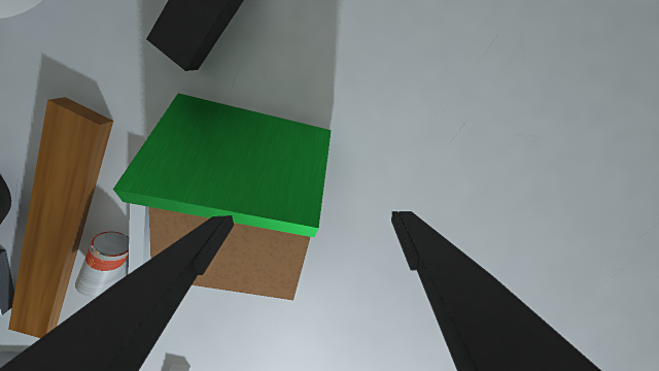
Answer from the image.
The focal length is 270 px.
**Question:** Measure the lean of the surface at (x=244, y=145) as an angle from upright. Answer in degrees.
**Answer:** 30

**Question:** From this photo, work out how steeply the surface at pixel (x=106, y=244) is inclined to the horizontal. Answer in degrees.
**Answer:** 90

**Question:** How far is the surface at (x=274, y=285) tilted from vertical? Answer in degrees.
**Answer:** 90

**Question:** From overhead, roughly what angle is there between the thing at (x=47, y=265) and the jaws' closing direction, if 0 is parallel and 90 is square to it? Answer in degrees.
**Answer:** 57

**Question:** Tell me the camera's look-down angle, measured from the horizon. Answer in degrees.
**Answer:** 64

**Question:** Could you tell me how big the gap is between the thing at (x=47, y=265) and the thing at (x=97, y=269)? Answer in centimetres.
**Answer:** 1.3

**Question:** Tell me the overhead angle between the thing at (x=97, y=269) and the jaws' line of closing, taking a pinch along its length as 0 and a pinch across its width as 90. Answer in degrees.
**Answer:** 53

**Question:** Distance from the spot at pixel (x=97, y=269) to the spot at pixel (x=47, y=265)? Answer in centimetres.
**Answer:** 5.3

